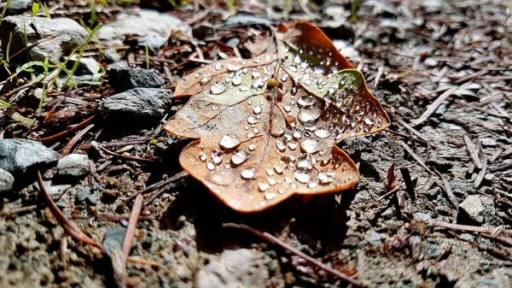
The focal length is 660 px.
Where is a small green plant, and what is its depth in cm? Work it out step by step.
Location: (82, 52)
Endpoints: (66, 85), (98, 24)
Apparent size = √((98 - 66)² + (85 - 24)²) = 69 px
True size ≈ 2.1 cm
Distance from the camera = focal length × true size / apparent size = 660 × 2.1 / 69 = 20.1 cm
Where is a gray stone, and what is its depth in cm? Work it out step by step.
Location: (142, 28)
Endpoints: (97, 32), (188, 25)
Apparent size = √((188 - 97)² + (32 - 25)²) = 91 px
True size ≈ 3.5 cm
Distance from the camera = focal length × true size / apparent size = 660 × 3.5 / 91 = 25.4 cm
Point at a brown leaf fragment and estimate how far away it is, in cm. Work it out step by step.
Location: (276, 121)
Endpoints: (180, 155), (366, 89)
Apparent size = √((366 - 180)² + (155 - 89)²) = 197 px
True size ≈ 5.5 cm
Distance from the camera = focal length × true size / apparent size = 660 × 5.5 / 197 = 18.4 cm
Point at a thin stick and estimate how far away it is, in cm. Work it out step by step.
Location: (63, 219)
Endpoints: (37, 171), (101, 249)
Apparent size = √((101 - 37)² + (249 - 171)²) = 101 px
True size ≈ 2.5 cm
Distance from the camera = focal length × true size / apparent size = 660 × 2.5 / 101 = 16.3 cm
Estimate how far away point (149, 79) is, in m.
0.202
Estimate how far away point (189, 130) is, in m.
0.177
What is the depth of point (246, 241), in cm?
16.3
